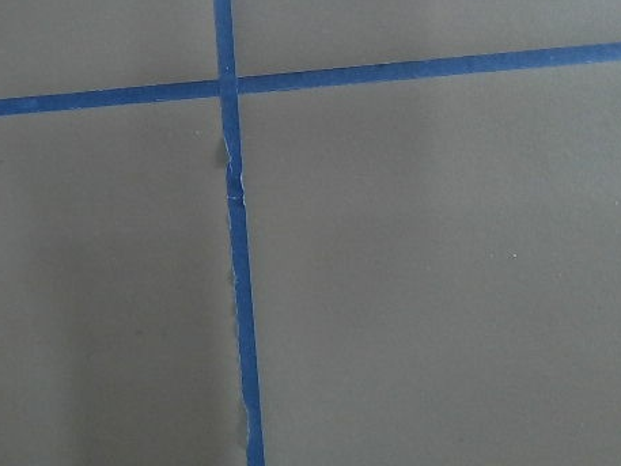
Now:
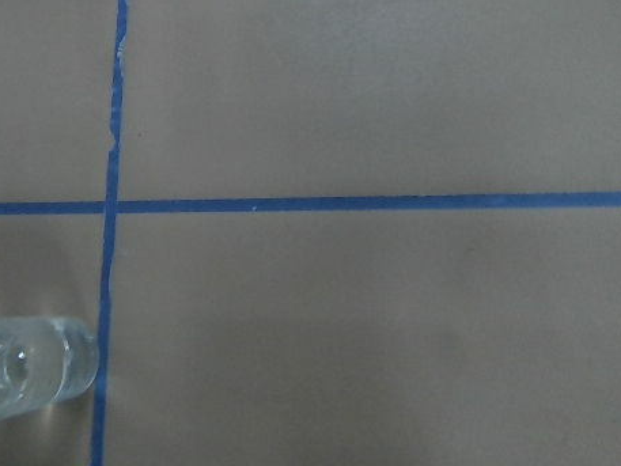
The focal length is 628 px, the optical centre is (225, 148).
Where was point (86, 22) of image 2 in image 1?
out of view
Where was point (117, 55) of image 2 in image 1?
out of view
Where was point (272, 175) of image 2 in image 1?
out of view
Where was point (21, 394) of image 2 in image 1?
out of view
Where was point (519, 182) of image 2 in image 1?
[55, 82]
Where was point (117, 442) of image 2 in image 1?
out of view
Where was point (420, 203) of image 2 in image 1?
out of view
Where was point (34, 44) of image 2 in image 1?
out of view
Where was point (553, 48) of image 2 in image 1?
out of view
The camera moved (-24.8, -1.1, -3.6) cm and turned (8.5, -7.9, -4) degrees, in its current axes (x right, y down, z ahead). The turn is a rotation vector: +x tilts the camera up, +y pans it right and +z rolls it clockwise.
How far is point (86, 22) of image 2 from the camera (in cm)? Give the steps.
In image 1: out of view, so can't triangulate
Depth ≈ 52.9 cm
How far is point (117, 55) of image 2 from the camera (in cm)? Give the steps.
In image 1: out of view, so can't triangulate
Depth ≈ 51.6 cm
